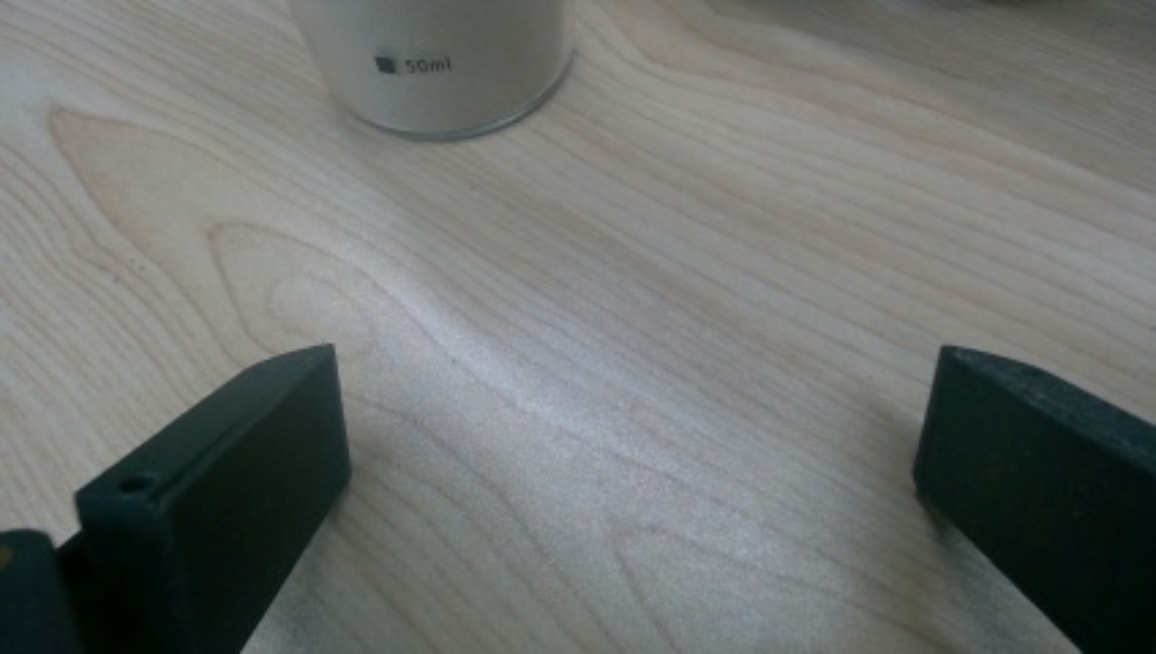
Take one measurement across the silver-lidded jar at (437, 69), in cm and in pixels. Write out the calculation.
True size: about 5.4 cm
Endpoints: (320, 69), (565, 69)
Size in the image = 565 - 320 = 245 px
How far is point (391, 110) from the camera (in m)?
0.128
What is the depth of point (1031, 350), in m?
0.110
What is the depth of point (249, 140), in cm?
13.6
